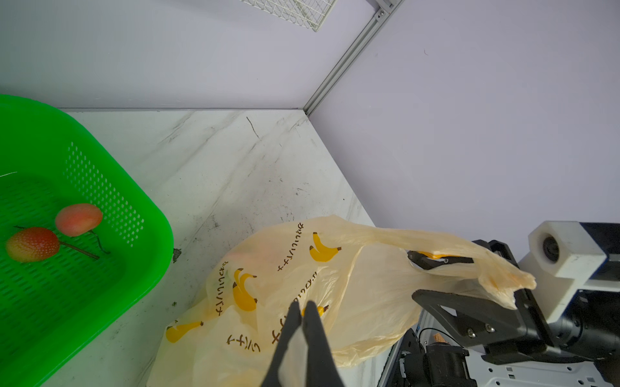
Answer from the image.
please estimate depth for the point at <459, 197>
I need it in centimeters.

It's about 64.2cm away.

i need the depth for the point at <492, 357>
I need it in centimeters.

About 21.0cm.

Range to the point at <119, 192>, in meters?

I'd estimate 0.276m.

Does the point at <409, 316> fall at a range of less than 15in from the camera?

Yes.

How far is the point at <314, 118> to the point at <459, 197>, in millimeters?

About 556mm.

